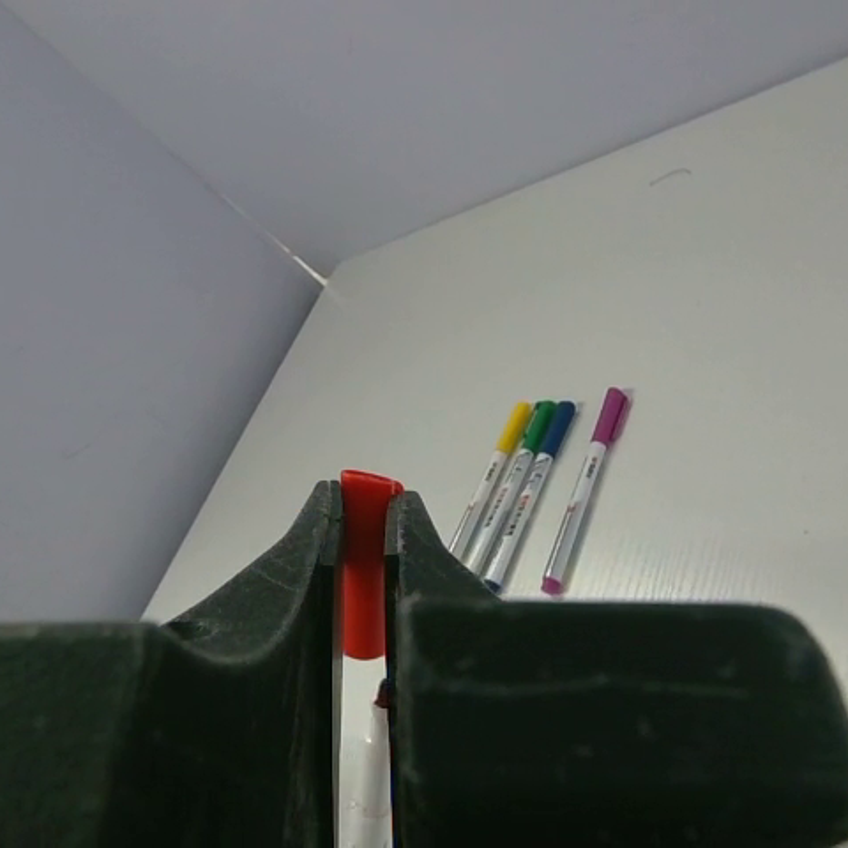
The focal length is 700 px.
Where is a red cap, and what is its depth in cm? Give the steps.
Location: (368, 493)
Edge pixels: (372, 474), (372, 658)
Span in the image = 658 - 474 = 184 px
True span ≈ 4.2 cm
Depth = focal length × true span / span in the image = 700 × 4.2 / 184 = 16.0 cm
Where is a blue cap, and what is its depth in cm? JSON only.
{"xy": [564, 410], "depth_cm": 47.3}
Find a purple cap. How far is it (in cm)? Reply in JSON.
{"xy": [615, 401], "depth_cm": 44.5}
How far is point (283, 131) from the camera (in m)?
0.772
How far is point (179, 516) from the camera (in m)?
0.840
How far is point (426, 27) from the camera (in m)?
0.599
